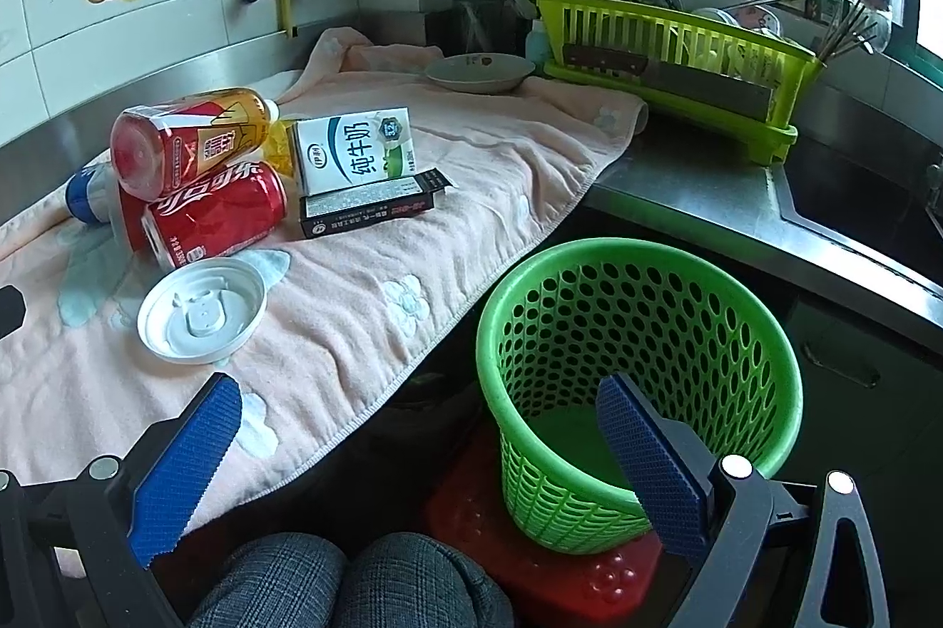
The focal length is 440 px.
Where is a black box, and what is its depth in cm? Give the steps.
Pixel: (373, 202)
Opposite edges: (300, 219), (444, 189)
Span in the image = √((444 − 300)² + (219 − 189)²) = 147 px
Real span ≈ 11.9 cm
Depth = focal length × real span ÷ span in the image = 440 × 11.9 ÷ 147 = 35.6 cm
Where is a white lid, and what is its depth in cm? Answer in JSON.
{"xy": [202, 309], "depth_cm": 27.7}
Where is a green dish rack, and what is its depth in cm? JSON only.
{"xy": [665, 102], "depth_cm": 49.4}
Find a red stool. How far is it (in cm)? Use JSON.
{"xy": [558, 559], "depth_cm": 35.3}
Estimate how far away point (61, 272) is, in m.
0.331
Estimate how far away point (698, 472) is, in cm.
6.2
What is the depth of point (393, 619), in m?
0.223
